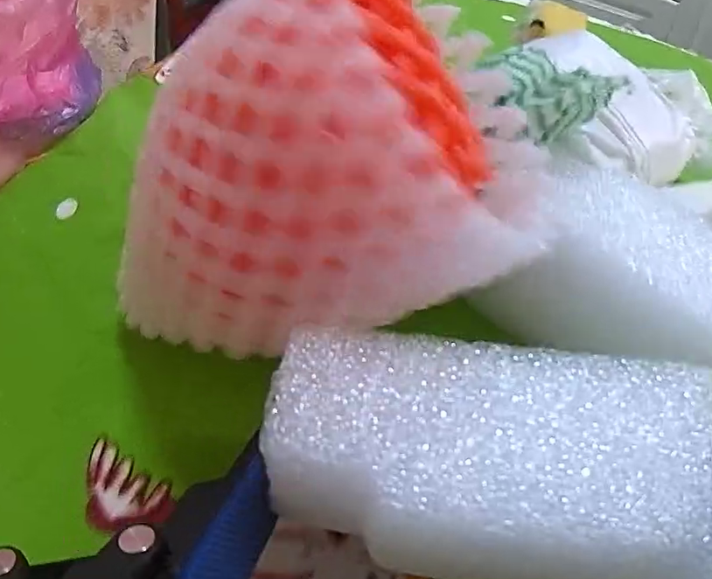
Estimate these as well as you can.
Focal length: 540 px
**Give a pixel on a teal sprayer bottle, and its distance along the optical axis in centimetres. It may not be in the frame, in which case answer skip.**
skip

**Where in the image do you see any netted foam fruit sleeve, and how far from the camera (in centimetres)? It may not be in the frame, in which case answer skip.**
column 302, row 166, 8.9 centimetres

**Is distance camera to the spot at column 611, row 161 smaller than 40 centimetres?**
yes

